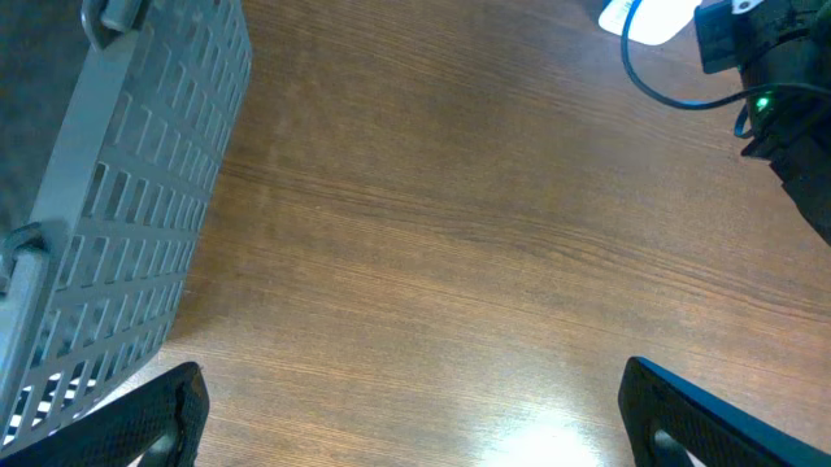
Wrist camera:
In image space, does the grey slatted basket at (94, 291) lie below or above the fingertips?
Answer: above
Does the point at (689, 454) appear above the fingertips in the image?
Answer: no
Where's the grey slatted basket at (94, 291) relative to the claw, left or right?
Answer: left
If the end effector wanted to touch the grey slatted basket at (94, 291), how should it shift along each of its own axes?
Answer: 7.2 inches to the left, 2.4 inches down, 5.0 inches forward
